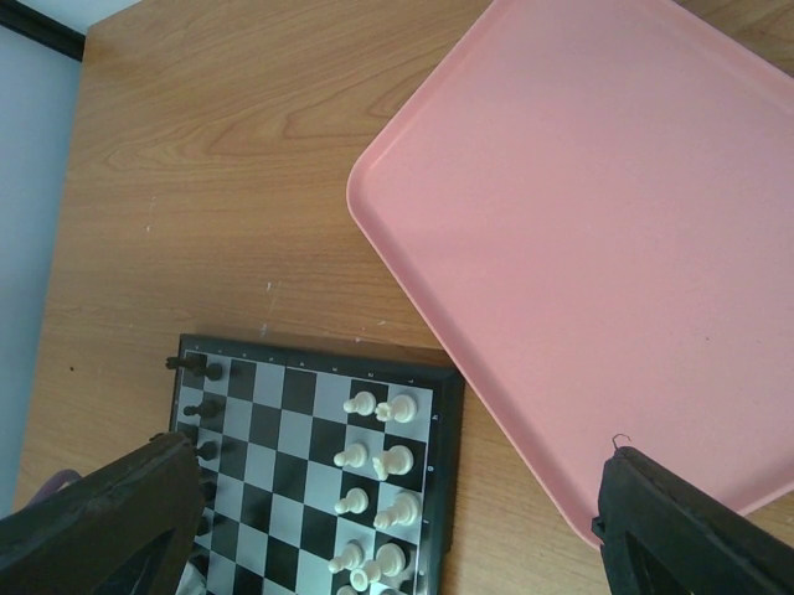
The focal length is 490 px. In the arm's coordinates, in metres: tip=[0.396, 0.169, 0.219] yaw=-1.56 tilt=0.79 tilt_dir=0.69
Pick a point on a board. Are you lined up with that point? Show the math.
Board: pixel (274, 527)
Where the gripper would land if it went straight down: (602, 403)
Offset right in the picture ≈ -0.231 m
Offset up in the picture ≈ -0.103 m
Picture right, in the arm's axes = (cos(yaw), sin(yaw)) = (cos(-1.56), sin(-1.56)) = (0.011, -1.000)
Picture up, in the arm's axes = (-sin(yaw), cos(yaw)) = (1.000, 0.011)
Move = offset right * picture right + offset up * picture up = -0.231 * (0.011, -1.000) + (-0.103) * (1.000, 0.011) = (-0.106, 0.230) m
New position = tip + move = (0.396, 0.169) + (-0.106, 0.230) = (0.290, 0.399) m
Length of the move = sqrt((-0.106)^2 + 0.230^2) = 0.253 m
Lined up (within 0.02 m)? 0.253 >= 0.02, so no
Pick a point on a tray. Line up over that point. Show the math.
Tray: pixel (575, 198)
Where the gripper would land if it went straight down: (602, 403)
Offset right in the picture ≈ -0.010 m
Offset up in the picture ≈ 0.117 m
Picture right, in the arm's axes = (cos(yaw), sin(yaw)) = (cos(-1.56), sin(-1.56)) = (0.011, -1.000)
Picture up, in the arm's axes = (-sin(yaw), cos(yaw)) = (1.000, 0.011)
Move = offset right * picture right + offset up * picture up = -0.010 * (0.011, -1.000) + 0.117 * (1.000, 0.011) = (0.117, 0.011) m
New position = tip + move = (0.396, 0.169) + (0.117, 0.011) = (0.513, 0.180) m
Length of the move = sqrt(0.117^2 + 0.011^2) = 0.118 m
Lined up before moving (within 0.02 m)? 0.118 >= 0.02, so no
